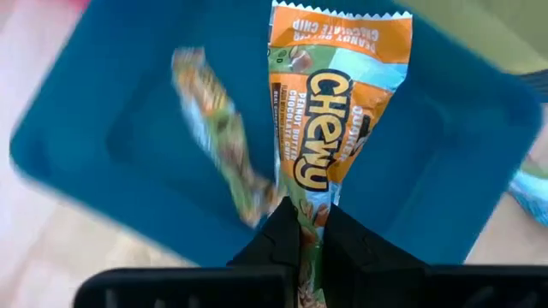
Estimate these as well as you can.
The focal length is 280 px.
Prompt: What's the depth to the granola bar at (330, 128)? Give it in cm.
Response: Approximately 7.6 cm.

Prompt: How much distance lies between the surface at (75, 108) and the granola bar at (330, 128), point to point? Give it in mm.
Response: Approximately 154 mm.

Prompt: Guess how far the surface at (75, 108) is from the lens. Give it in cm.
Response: Approximately 15.7 cm.

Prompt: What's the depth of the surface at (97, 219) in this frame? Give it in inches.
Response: Approximately 8.2 in.

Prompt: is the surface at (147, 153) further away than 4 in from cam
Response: Yes.

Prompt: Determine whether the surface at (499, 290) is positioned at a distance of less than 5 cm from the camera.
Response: Yes.

